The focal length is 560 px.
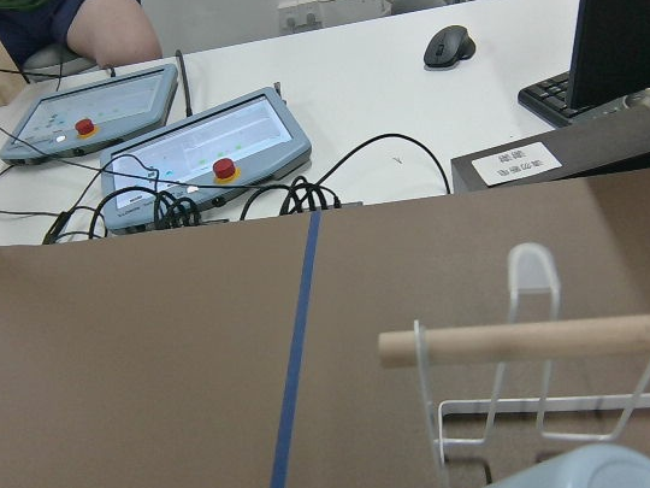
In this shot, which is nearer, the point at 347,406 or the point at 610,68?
the point at 347,406

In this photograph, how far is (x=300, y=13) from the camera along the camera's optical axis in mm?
2302

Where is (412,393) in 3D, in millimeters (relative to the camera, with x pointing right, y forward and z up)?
(60, 385, -103)

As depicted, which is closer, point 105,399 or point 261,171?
point 105,399

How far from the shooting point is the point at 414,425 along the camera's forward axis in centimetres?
36.7

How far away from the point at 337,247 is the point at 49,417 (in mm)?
268

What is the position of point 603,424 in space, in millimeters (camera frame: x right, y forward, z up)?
(169, 338, -110)

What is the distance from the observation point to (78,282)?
55.1cm

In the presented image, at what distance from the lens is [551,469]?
0.586 ft

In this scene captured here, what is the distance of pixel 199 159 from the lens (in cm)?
80.4

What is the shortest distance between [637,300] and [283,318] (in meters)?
0.266

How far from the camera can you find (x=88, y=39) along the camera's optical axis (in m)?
1.315

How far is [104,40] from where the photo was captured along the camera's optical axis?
127.1cm

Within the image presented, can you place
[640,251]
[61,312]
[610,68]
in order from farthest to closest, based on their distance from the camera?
[61,312]
[610,68]
[640,251]

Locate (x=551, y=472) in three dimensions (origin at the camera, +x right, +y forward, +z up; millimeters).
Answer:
(72, 177, -72)

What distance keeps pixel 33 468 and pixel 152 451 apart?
9.2 centimetres

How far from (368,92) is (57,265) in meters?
0.540

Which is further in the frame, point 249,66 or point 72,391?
point 249,66

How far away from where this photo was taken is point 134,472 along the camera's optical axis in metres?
0.391

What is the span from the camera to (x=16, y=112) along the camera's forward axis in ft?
3.823

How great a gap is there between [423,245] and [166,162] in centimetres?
48.3

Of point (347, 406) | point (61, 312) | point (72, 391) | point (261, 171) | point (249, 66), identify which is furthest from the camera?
point (249, 66)

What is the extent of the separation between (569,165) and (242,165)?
0.418 meters
